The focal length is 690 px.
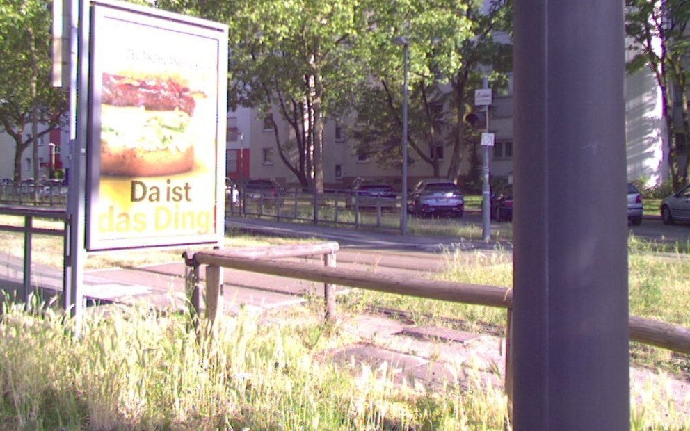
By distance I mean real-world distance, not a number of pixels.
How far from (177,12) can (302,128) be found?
130 feet

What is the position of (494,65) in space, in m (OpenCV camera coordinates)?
(8.49, -8.29, 39.30)

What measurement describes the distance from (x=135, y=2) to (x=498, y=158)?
4332 cm

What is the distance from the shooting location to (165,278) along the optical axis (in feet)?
31.5

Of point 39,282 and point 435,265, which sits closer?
point 39,282

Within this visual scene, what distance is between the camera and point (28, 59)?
3589 cm

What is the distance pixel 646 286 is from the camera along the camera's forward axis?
8153 millimetres

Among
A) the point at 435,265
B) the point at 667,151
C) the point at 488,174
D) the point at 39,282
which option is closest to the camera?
the point at 39,282

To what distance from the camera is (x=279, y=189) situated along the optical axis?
63.2 feet

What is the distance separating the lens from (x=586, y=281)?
8492mm

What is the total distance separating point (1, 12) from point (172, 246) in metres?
26.4

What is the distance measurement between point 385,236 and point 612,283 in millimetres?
8267

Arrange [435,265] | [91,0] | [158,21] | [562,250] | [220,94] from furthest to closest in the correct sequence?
[562,250] → [435,265] → [220,94] → [158,21] → [91,0]

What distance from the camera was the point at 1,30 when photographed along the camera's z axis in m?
27.8

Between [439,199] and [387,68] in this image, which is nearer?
[439,199]

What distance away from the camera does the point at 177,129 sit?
585cm

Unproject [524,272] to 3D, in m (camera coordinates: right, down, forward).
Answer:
(2.53, 0.78, 10.09)

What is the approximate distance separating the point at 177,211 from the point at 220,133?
813 mm

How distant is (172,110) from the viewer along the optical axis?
5.78m

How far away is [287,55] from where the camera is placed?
29.5 meters

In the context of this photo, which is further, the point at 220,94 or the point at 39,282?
the point at 39,282

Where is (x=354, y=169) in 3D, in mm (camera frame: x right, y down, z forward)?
(648, -3416, 53176)

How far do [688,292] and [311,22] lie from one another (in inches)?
822
